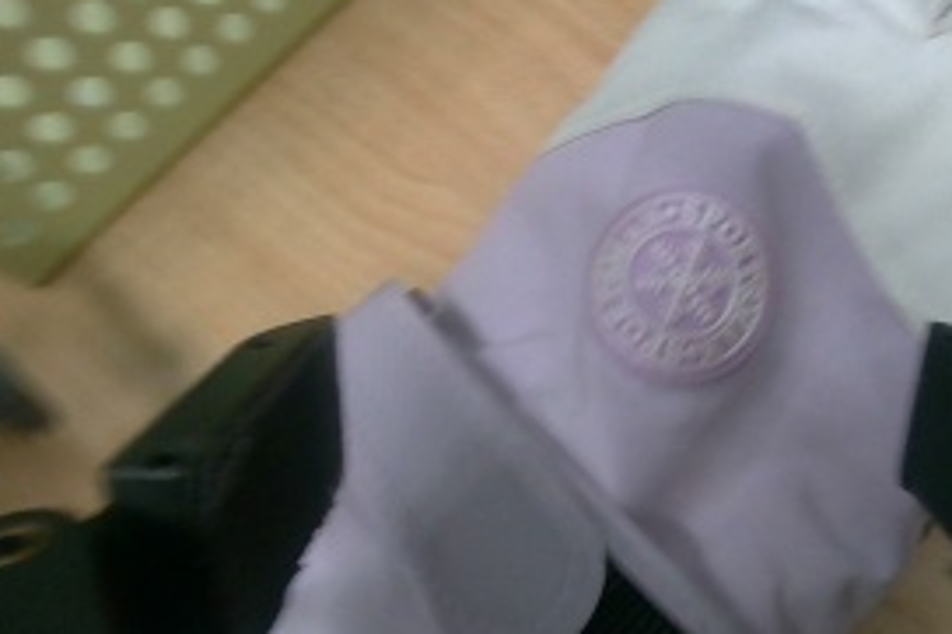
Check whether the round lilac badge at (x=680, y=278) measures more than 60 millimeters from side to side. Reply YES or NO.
NO

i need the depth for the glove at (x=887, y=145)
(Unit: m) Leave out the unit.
0.122

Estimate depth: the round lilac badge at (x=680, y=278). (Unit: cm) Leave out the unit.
11.3

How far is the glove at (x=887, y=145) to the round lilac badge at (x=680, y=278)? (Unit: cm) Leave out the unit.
4.2

